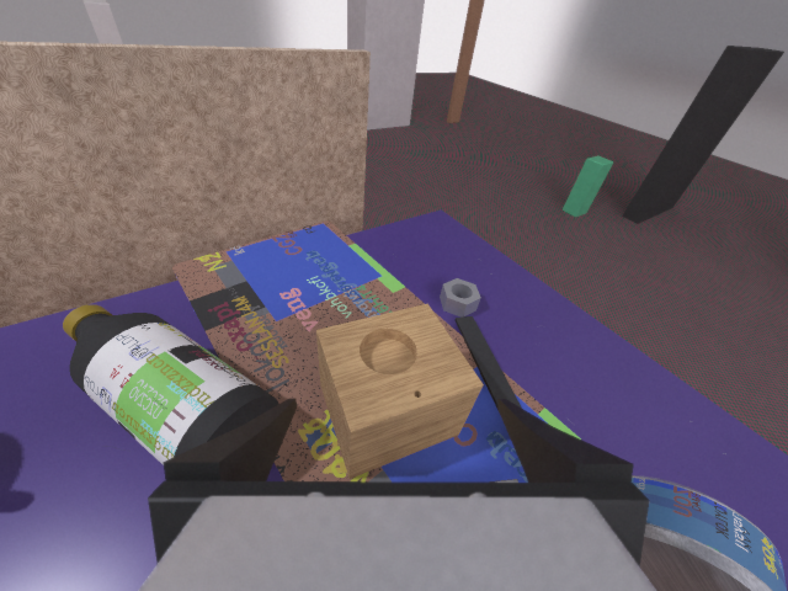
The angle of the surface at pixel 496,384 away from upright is 89°.
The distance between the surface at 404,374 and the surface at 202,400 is 12.3 centimetres.
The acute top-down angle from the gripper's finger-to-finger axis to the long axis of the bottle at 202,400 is 31°.
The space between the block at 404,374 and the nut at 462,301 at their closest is 7.9 centimetres.
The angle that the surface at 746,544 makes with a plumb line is 80°.
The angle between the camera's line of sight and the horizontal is 42°.
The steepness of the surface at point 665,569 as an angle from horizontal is 90°.
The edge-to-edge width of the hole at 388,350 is 4.0 centimetres.
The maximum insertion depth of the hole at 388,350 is 1.2 centimetres.
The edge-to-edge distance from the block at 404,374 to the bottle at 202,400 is 3.5 centimetres.
